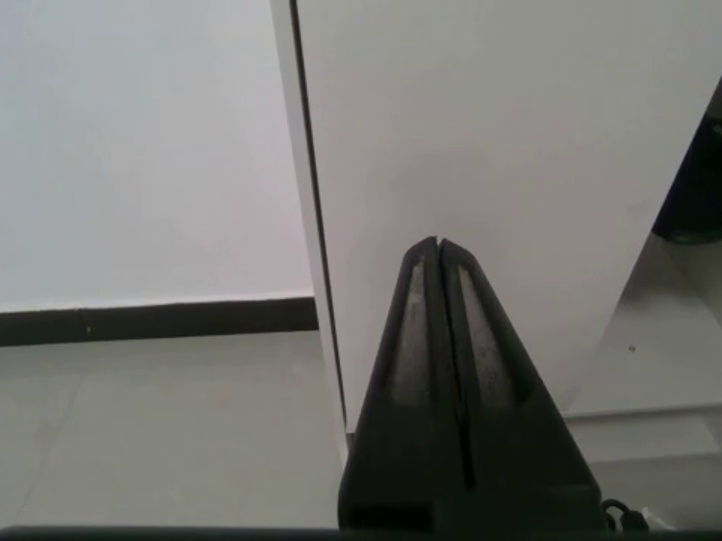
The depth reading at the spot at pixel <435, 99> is 0.271 m.
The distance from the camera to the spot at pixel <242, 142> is 0.587 m.
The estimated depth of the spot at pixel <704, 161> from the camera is 0.473 m.
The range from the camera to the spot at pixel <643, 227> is 0.345 m.
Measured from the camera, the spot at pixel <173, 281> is 0.734 m away.
